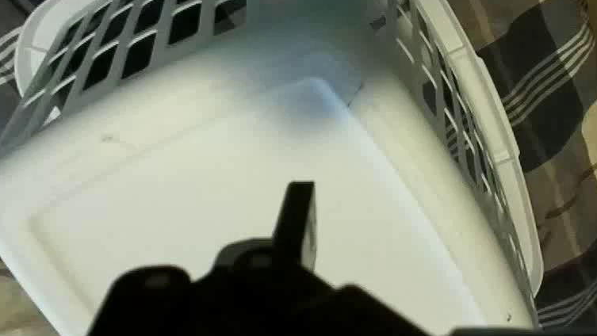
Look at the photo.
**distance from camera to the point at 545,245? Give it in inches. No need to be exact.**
about 27 inches

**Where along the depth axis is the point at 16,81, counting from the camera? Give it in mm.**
about 595 millimeters

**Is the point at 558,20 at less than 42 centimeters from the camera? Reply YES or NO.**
NO

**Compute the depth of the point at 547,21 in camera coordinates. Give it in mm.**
about 605 millimeters

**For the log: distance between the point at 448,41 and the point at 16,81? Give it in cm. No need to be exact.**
about 43 centimeters

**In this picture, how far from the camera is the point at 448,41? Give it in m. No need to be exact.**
about 0.57 meters

